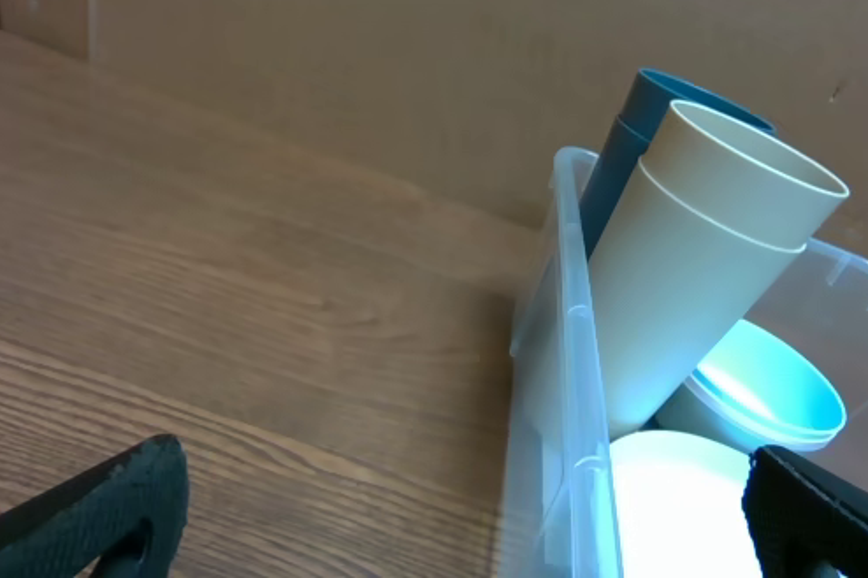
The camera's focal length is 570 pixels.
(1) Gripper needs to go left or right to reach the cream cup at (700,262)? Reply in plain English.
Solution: In this image, the cream cup at (700,262) sits on the gripper's right.
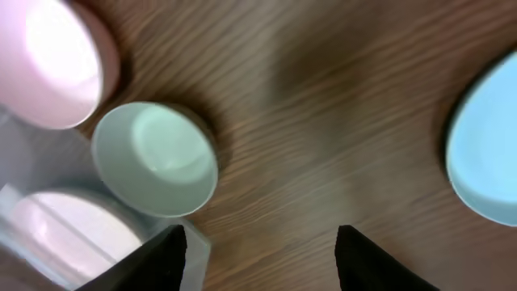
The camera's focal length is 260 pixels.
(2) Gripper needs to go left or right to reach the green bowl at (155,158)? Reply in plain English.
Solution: In this image, the green bowl at (155,158) sits on the gripper's left.
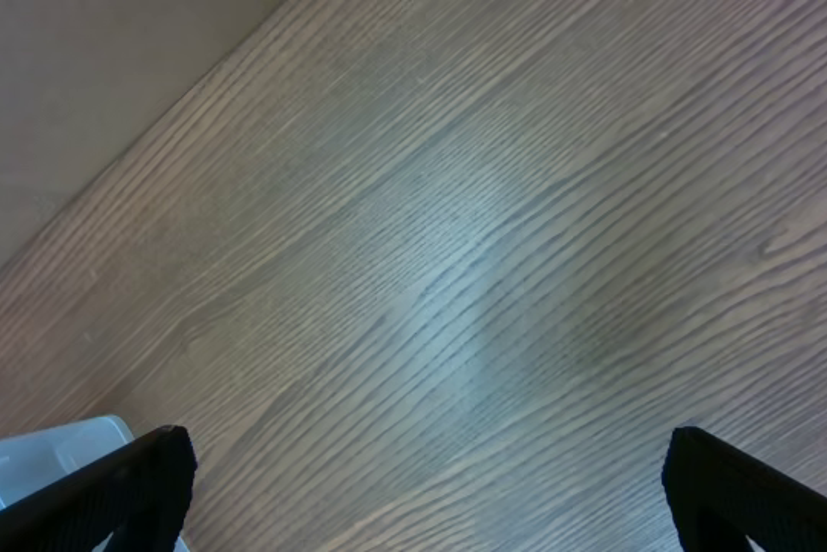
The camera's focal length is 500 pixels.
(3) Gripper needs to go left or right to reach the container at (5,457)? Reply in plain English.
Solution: In this image, the container at (5,457) sits on the gripper's left.
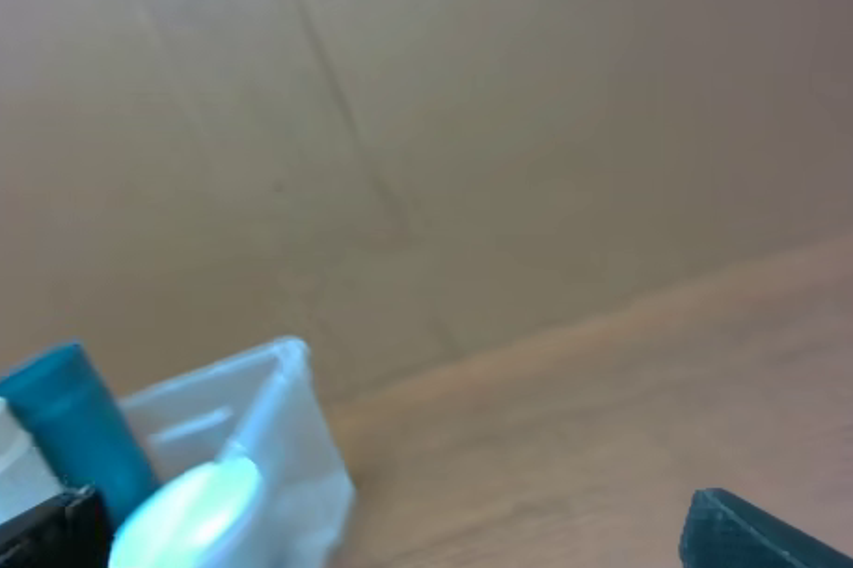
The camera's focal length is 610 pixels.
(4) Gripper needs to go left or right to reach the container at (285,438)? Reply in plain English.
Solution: In this image, the container at (285,438) sits on the gripper's left.
